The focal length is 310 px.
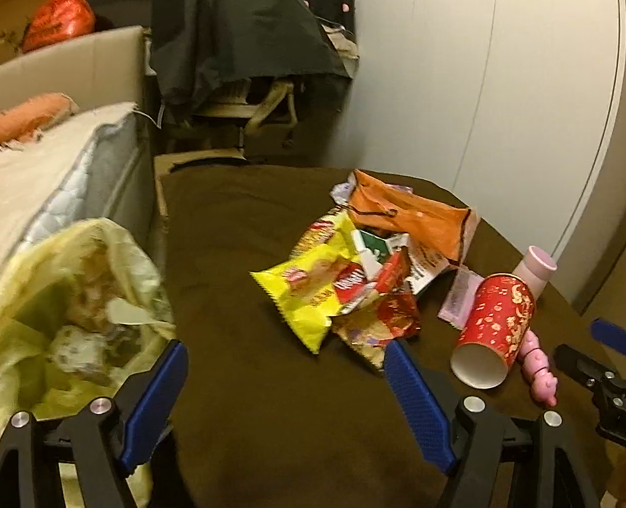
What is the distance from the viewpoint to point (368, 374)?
0.678 ft

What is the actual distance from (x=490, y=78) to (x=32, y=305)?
0.996m

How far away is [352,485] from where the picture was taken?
0.455ft

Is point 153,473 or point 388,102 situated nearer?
point 153,473

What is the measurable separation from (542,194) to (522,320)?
21.01 inches

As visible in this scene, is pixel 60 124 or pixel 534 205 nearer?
pixel 534 205

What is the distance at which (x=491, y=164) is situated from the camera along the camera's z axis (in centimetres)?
68.5

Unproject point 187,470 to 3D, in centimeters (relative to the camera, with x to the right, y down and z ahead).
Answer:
(-6.9, 12.5, 13.2)

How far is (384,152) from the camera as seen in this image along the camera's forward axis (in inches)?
45.76

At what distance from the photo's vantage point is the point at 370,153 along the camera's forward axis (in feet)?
4.152

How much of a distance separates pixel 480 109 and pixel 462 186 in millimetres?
233

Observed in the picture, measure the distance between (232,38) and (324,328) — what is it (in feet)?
2.967

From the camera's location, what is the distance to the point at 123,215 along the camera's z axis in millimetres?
752

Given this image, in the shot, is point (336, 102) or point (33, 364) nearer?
point (33, 364)

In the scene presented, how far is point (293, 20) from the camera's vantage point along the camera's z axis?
2.530ft

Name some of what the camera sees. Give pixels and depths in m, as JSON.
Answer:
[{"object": "yellow trash bag", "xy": [74, 308], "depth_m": 0.235}]

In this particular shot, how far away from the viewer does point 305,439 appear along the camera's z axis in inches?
6.27

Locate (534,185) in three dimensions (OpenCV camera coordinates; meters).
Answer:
(0.524, -0.167, 0.568)
